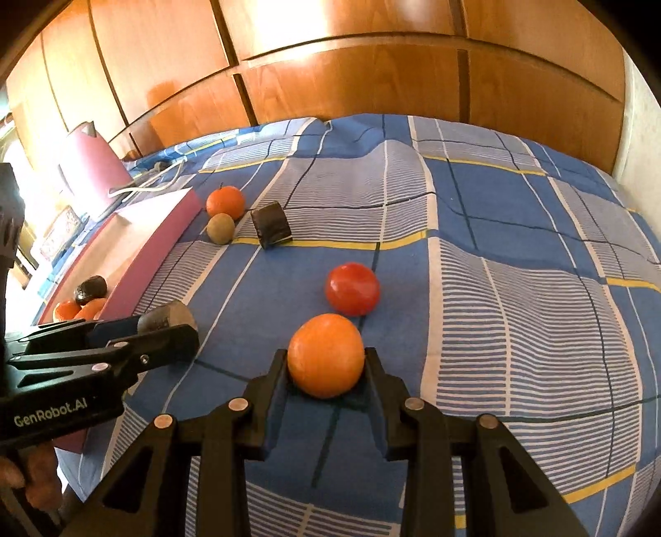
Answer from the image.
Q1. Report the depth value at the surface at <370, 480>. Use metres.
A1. About 0.082m from the camera.

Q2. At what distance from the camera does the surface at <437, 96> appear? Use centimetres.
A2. Somewhere near 29.2cm.

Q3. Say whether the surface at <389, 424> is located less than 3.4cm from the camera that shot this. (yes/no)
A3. No

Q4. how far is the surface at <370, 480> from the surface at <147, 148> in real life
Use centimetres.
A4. Approximately 76.1cm.

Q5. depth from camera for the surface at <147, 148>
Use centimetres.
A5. Estimated at 46.7cm.

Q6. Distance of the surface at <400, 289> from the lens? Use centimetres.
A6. Around 14.1cm.

